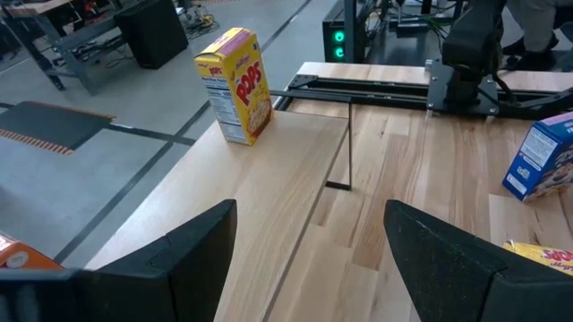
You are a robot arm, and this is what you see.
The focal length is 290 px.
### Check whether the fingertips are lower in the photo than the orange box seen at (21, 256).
No.

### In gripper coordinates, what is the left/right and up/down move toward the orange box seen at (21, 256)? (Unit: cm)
Left: 16.9 cm; down: 5.5 cm.

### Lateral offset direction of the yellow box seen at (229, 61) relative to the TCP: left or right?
Left.

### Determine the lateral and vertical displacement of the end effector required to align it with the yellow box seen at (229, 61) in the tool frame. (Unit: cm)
Left: 7.4 cm; up: 5.2 cm.

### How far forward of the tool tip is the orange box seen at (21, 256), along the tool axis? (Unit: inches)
About 1.8 in.

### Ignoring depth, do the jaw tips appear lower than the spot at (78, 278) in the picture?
No.

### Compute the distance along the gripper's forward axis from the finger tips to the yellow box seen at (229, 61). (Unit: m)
About 0.235 m.

